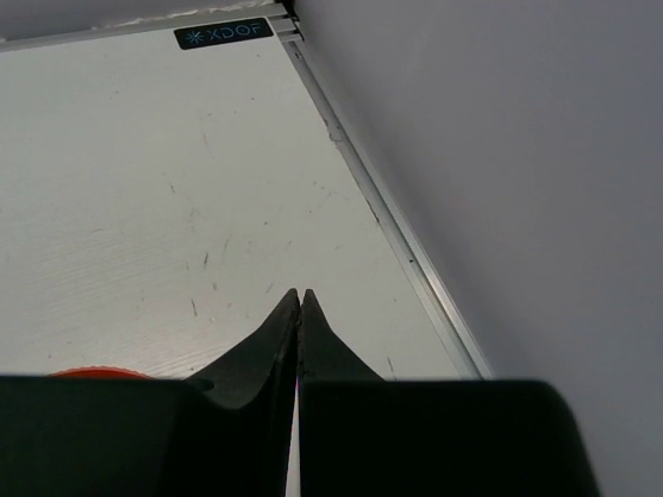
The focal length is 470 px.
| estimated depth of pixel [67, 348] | 35 cm |
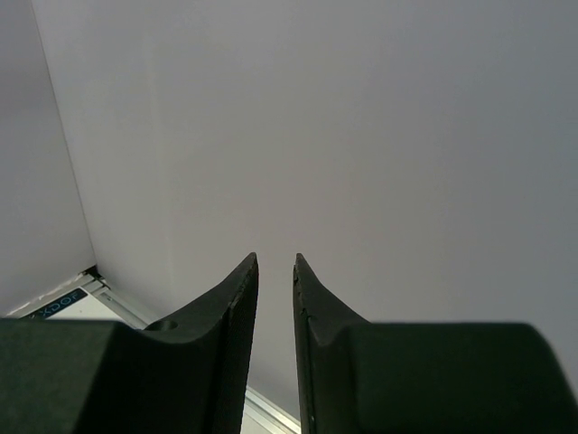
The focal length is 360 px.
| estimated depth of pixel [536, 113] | 22 cm |
